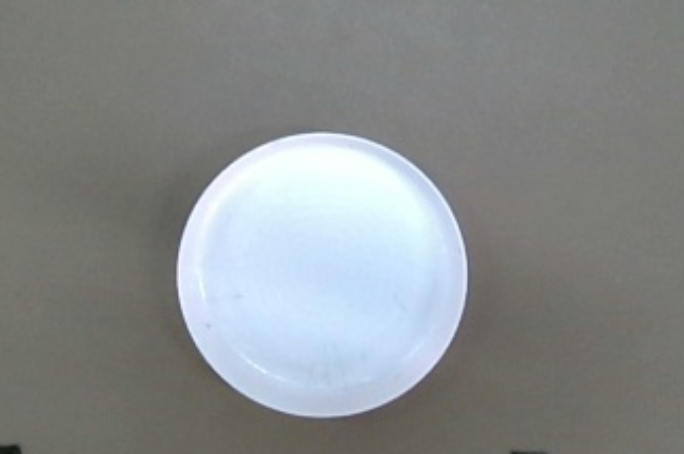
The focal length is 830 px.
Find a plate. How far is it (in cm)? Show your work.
Pixel: (319, 259)
Endpoints: (177, 275), (466, 275)
Size in the image = 466 - 177 = 289 px
Physical size ≈ 18.6 cm
Distance from the camera = focal length * physical size / size in the image = 830 * 18.6 / 289 = 53.4 cm
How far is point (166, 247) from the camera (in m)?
0.546
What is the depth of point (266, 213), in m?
0.536
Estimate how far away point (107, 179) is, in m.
0.543
